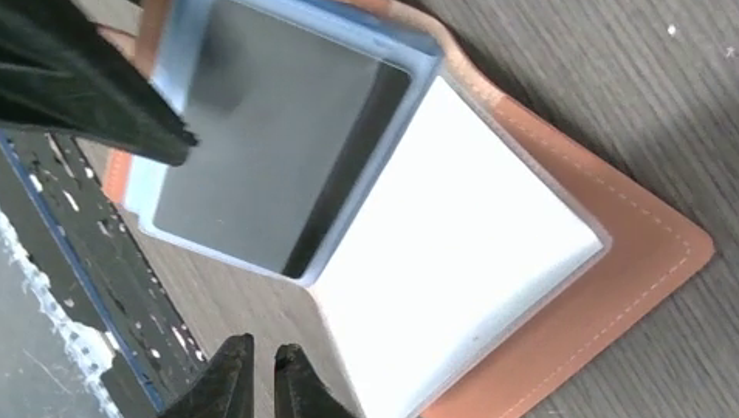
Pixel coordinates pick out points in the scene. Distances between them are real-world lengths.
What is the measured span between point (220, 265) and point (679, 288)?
167 millimetres

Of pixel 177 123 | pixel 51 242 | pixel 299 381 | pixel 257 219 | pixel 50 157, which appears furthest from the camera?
pixel 51 242

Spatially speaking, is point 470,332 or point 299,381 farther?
point 470,332

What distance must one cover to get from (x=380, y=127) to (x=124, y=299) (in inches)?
7.77

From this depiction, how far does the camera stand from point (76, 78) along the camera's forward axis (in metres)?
0.148

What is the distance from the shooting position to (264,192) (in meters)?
0.203

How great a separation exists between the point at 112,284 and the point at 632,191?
0.259 meters

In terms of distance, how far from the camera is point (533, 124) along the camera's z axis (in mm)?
168

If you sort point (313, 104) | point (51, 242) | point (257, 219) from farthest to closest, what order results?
point (51, 242), point (257, 219), point (313, 104)

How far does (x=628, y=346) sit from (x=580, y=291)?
19 mm

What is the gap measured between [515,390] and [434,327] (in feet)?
0.109

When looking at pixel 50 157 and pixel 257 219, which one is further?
pixel 50 157

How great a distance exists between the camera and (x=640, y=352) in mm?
176

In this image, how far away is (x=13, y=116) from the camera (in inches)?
6.33

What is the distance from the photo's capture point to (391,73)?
178 mm

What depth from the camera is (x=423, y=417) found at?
227 millimetres

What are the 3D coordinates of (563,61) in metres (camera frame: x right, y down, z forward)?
(0.044, -0.034, 0.166)

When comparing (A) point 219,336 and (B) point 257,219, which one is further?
(A) point 219,336

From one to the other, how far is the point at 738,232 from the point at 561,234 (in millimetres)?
37

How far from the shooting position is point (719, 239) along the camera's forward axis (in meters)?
0.158

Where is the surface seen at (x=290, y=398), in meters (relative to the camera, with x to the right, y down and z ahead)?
(-0.012, 0.030, 0.102)

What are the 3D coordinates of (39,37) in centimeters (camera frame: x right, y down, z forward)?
(-7.0, -3.6, 13.7)

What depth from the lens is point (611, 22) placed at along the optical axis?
0.157 metres
